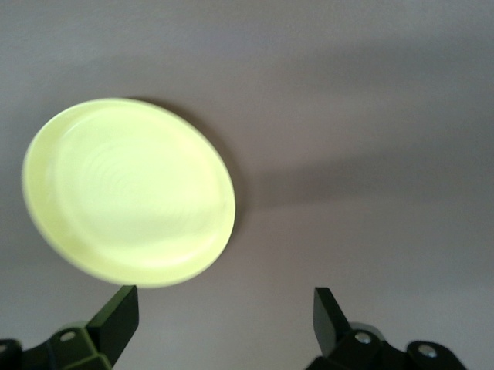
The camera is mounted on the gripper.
<question>relative position of the yellow plate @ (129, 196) wrt fingertips in gripper coords</question>
<answer>Along the gripper's own axes, the yellow plate is offset from the fingertips by 10.0 centimetres to the left, 3.7 centimetres up and 12.0 centimetres forward.</answer>
